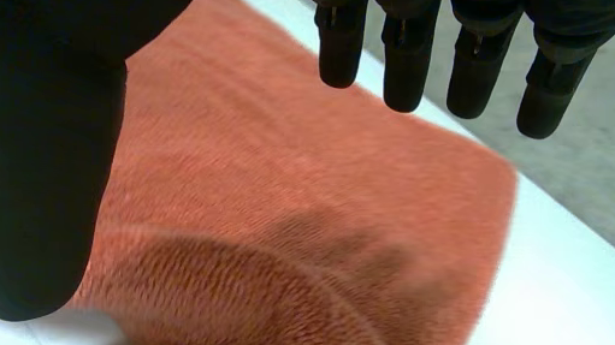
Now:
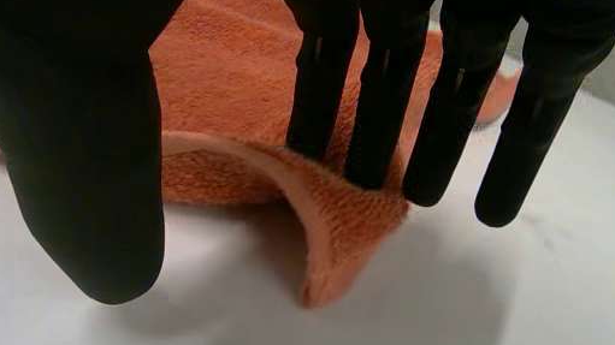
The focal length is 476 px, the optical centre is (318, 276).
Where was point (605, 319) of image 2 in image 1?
out of view
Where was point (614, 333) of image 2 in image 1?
out of view
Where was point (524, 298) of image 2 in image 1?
out of view
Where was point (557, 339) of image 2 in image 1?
out of view
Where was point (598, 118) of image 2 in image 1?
out of view
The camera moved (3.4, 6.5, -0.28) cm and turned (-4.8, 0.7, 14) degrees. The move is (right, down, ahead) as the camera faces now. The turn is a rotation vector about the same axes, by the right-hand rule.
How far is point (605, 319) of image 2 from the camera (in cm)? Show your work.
Same point in image 1: out of view, so can't triangulate
Depth by eye ≈ 17.8 cm
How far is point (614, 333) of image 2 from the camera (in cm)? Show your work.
Same point in image 1: out of view, so can't triangulate
Depth by eye ≈ 17.2 cm
